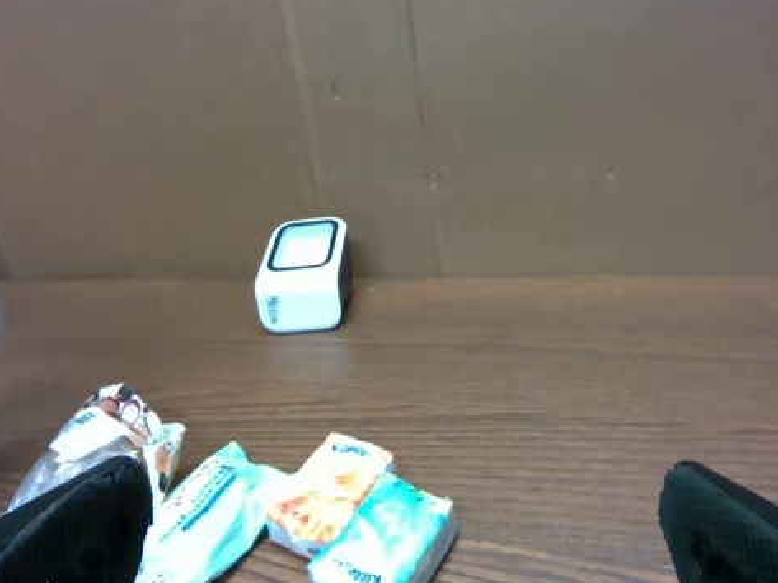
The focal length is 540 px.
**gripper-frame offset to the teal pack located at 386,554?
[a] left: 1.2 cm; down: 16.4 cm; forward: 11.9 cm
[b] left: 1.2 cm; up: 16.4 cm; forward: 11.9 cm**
a

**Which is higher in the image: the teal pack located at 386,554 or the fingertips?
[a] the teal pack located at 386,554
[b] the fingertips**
b

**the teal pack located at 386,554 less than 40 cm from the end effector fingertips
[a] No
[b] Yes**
b

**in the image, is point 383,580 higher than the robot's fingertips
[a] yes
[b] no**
b

